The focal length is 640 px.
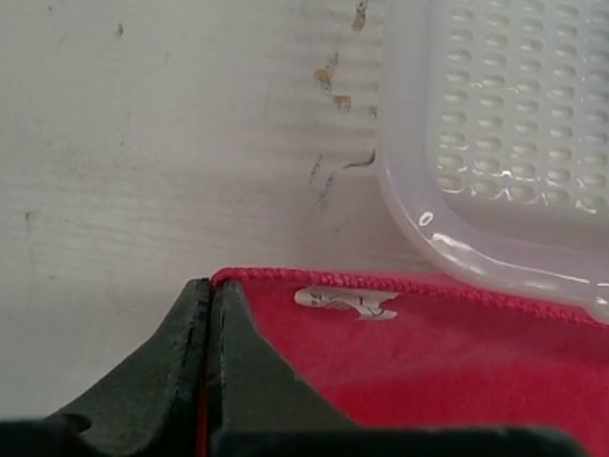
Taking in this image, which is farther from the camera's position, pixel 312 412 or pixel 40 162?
pixel 40 162

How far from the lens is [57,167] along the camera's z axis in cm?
26.0

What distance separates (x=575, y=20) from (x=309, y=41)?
121mm

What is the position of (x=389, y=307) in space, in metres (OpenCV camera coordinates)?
(0.032, 0.030, 0.248)

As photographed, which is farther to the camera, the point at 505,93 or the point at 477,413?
the point at 505,93

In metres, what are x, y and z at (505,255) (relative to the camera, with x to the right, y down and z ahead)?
(0.082, 0.011, 0.269)

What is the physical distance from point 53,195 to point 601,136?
9.37 inches

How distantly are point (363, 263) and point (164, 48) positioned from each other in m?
0.127

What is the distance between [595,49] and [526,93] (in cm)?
3.9

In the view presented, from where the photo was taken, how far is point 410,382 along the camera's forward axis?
247 mm

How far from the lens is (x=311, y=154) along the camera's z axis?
10.77 inches

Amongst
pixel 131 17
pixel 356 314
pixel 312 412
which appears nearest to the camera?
pixel 312 412

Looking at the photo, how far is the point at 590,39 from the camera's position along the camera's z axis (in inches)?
11.43

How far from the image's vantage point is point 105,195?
26.1 cm

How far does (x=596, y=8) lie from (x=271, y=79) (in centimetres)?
15.2

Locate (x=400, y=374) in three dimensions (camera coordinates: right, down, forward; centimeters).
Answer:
(3.6, 5.5, 24.7)

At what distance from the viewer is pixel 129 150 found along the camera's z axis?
26.4 cm

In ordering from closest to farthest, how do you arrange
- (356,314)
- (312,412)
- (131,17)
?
(312,412)
(356,314)
(131,17)

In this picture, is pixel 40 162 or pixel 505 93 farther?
pixel 505 93

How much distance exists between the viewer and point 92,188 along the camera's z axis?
0.261 metres

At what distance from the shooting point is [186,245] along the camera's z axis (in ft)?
0.863

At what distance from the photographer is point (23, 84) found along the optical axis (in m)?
0.262
